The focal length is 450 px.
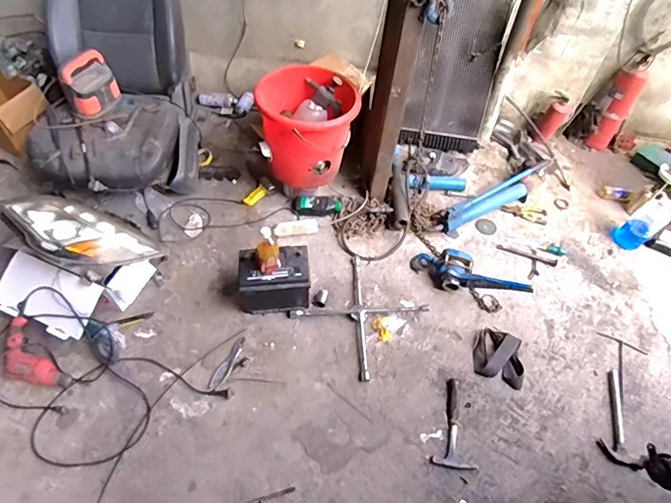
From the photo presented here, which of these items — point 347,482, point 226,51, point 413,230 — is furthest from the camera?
point 226,51

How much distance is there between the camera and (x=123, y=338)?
1535 millimetres

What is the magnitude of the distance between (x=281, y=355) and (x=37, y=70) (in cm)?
188.1

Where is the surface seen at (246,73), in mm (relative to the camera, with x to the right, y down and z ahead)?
(-467, -936, 2378)

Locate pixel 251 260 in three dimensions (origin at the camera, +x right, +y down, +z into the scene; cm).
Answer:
(-29.2, 3.2, 157.9)

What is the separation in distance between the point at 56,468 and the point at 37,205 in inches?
34.42

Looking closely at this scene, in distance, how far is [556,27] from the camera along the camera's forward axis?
78.25 inches

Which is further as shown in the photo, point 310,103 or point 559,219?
point 559,219

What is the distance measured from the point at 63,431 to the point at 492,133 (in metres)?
2.181

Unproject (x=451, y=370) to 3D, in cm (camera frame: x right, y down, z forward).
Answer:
(40.9, 42.3, 159.8)

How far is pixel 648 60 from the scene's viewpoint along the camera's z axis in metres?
2.101

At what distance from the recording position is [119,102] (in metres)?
1.937

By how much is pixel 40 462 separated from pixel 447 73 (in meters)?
2.099

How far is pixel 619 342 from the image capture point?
1721mm

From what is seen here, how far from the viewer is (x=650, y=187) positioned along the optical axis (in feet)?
6.624

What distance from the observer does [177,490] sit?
1.308 metres

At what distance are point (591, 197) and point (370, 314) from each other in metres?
1.283

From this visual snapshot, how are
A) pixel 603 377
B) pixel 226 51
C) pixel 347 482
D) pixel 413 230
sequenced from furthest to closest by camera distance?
pixel 226 51 → pixel 413 230 → pixel 603 377 → pixel 347 482

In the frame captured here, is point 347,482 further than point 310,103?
No

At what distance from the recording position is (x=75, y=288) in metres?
1.516

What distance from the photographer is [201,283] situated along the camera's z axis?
5.788ft

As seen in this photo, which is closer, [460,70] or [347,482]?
[347,482]

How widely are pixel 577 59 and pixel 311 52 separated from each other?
1.264 metres
